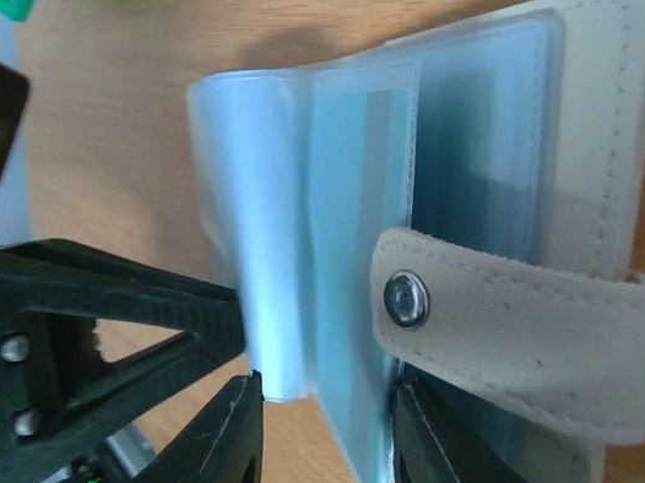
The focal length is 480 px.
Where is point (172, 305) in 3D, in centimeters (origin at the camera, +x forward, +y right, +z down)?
(14.5, -4.5, 1.9)

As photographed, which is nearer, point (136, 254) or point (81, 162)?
point (136, 254)

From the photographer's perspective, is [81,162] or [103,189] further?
[81,162]

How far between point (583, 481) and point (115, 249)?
275 millimetres

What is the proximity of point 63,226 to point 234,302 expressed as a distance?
277 millimetres

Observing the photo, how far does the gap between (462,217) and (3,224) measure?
0.574 meters

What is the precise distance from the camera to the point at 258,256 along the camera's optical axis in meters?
0.134

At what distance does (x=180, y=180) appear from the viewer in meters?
0.215

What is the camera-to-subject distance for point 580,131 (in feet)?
0.228

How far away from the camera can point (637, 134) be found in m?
0.065

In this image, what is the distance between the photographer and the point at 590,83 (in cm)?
6.9

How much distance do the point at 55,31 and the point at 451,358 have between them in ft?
1.183

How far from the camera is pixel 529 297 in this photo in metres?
0.066

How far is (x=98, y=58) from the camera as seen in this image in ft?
0.888

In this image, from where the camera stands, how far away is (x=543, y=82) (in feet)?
0.237

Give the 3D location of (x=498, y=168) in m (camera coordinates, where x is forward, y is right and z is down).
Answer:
(0.079, 0.029, -0.012)

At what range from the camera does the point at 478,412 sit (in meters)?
0.086

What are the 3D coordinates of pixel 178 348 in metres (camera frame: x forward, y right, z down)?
(0.155, -0.046, 0.034)

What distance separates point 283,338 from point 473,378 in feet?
0.243

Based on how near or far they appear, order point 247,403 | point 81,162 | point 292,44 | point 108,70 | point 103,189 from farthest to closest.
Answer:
point 81,162
point 103,189
point 108,70
point 292,44
point 247,403

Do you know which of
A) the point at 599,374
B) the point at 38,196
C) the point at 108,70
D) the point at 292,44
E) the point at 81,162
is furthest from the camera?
the point at 38,196

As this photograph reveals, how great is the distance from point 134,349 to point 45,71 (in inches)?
8.80
